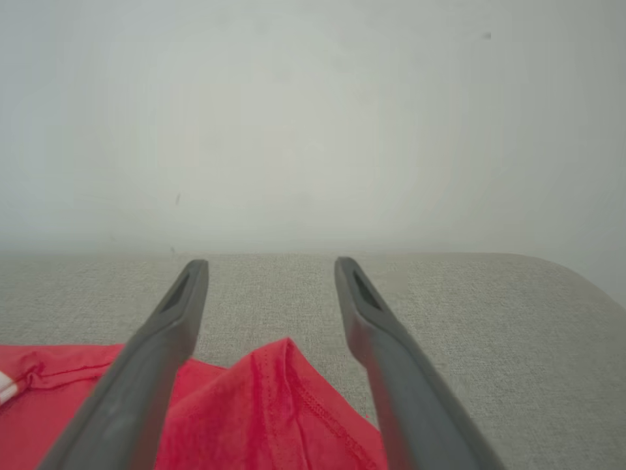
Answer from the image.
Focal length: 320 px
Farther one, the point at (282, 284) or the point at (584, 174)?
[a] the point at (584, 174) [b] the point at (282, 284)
a
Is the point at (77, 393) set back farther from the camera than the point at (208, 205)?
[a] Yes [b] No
b
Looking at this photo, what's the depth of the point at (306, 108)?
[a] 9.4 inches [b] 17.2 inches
b
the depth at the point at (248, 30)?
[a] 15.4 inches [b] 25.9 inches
a
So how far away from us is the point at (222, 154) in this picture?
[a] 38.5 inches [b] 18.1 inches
b
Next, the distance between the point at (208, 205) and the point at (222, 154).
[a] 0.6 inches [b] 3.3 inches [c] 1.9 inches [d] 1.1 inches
b
